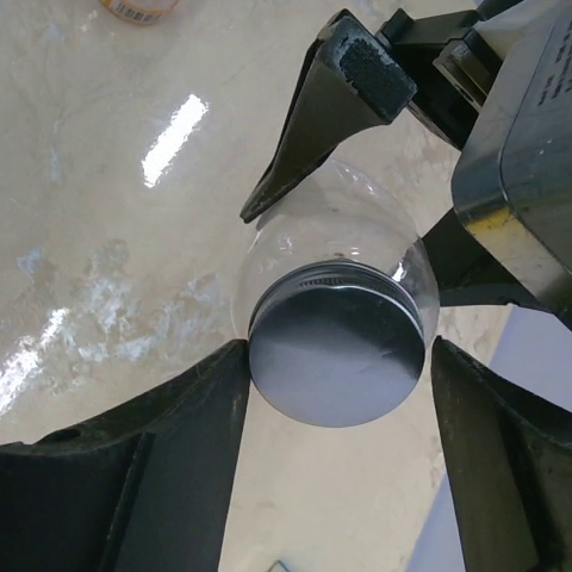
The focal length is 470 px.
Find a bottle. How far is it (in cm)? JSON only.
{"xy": [336, 300], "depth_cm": 13.1}
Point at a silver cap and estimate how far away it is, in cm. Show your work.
Position in the image: (336, 330)
Opposite edges: (249, 343), (423, 343)
Apparent span = 423 - 249 = 174 px
Actual span: about 5.1 cm
Depth = focal length * actual span / apparent span = 470 * 5.1 / 174 = 13.8 cm
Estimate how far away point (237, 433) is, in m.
0.133
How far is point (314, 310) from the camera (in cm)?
13.3
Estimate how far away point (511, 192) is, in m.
0.061
